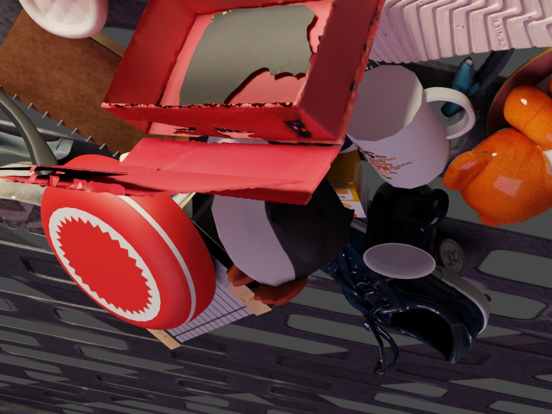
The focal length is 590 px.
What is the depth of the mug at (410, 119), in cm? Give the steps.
Endpoints: (363, 75), (474, 125)
True size ≈ 10.6 cm
Apparent size = sqrt((474 - 363)^2 + (125 - 75)^2) = 122 px
Distance = focal length * true size / apparent size = 590 * 10.6 / 122 = 51.3 cm
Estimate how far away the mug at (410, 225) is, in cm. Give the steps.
Endpoints: (405, 188), (405, 278)
True size ≈ 10.5 cm
Apparent size = 278 - 188 = 90 px
Distance = focal length * true size / apparent size = 590 * 10.5 / 90 = 68.8 cm
